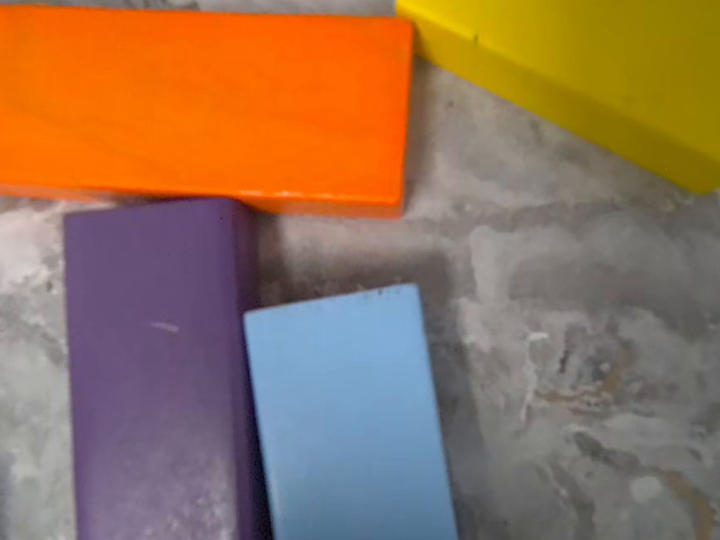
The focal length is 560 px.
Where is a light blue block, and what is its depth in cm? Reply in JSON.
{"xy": [359, 496], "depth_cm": 8.5}
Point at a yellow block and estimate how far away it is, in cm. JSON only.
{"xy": [608, 5], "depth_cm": 8.7}
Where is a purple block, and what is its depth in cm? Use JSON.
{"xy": [161, 400], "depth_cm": 8.8}
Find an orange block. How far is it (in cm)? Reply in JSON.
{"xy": [145, 105], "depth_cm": 9.1}
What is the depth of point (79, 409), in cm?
8.8
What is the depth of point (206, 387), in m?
0.088
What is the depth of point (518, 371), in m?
0.096
